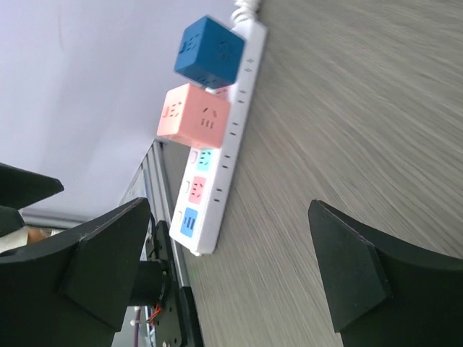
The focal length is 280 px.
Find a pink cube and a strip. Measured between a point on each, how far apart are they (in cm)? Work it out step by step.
Pink cube: at (194, 112), depth ~ 31.5 cm
Strip: at (213, 173), depth ~ 33.8 cm
Difference in the image plane ~ 7.1 cm
Depth difference = 33.8 - 31.5 = 2.3 cm
Total distance = sqrt(difference in the image plane**2 + depth difference**2) = sqrt(7.1**2 + 2.3**2) = 7.5 cm
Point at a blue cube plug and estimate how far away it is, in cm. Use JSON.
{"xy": [210, 52], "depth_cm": 32.1}
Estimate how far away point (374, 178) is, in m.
0.21
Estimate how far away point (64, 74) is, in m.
0.47
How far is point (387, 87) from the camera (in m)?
0.21
